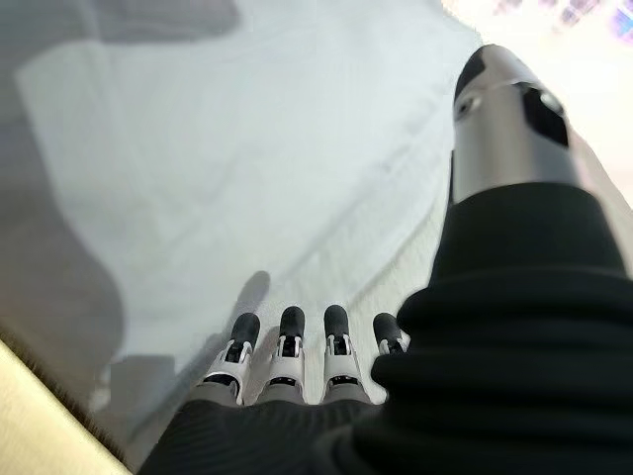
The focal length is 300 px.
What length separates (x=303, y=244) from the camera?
0.229 m

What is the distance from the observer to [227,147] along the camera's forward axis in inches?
8.61

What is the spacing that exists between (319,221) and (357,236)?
0.106 ft

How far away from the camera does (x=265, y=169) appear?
0.224 m

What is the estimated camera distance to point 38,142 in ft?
0.624

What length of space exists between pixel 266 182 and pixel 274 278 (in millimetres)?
71

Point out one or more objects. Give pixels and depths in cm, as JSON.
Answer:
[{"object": "quilt", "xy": [247, 179], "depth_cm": 22.1}]

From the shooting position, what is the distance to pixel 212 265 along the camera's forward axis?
0.207 metres

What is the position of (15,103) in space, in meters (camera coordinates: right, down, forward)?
(-0.183, -0.086, 0.190)

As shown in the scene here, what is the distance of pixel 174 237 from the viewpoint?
203mm

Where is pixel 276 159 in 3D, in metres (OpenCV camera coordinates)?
(-0.025, -0.061, 0.226)

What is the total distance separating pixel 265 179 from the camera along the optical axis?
22.4cm

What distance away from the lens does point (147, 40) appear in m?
0.219

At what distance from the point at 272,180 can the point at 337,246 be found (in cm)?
7.0

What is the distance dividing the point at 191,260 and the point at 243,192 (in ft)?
0.196
